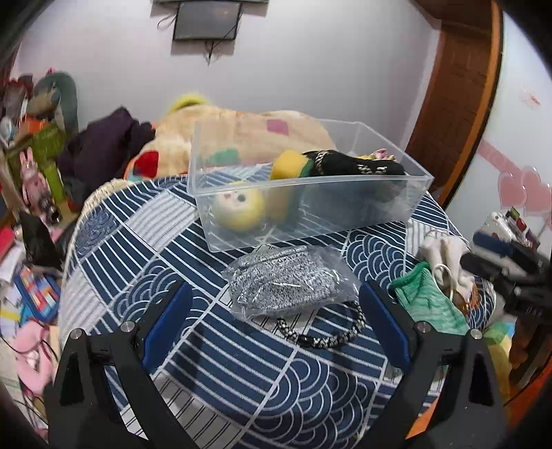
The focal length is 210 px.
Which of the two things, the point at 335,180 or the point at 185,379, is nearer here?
the point at 185,379

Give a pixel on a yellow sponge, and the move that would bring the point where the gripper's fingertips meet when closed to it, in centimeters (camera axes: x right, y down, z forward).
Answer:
[288, 166], offset (1.1, -8.5, 5.1)

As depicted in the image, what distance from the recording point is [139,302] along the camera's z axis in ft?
0.473

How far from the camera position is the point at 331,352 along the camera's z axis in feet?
0.446

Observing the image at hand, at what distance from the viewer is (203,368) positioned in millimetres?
119

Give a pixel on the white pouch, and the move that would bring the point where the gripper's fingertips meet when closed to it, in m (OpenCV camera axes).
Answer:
(445, 256), offset (0.167, -0.003, 0.028)

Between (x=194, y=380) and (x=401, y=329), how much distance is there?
0.442 ft

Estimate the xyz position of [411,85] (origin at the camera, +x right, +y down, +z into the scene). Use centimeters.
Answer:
(137.8, -140.9, 150.0)

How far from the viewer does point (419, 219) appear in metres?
0.257

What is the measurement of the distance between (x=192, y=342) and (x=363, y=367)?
132 millimetres

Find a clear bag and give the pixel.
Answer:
(286, 283)

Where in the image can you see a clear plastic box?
[417, 193]

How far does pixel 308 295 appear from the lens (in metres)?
0.136

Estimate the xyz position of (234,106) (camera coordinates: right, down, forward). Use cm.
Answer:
(-29.7, -82.6, 132.3)

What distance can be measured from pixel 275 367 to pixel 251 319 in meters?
0.042

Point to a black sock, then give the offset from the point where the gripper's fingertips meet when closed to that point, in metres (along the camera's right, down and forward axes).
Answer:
(348, 164), offset (0.070, -0.091, 0.059)

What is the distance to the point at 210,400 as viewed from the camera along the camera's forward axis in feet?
0.335

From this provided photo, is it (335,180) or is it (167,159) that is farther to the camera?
(167,159)

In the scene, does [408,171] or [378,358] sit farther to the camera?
[408,171]

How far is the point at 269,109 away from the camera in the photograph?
141.4cm

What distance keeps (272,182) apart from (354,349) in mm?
144

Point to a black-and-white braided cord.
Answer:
[332, 341]

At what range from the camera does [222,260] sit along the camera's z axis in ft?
0.606
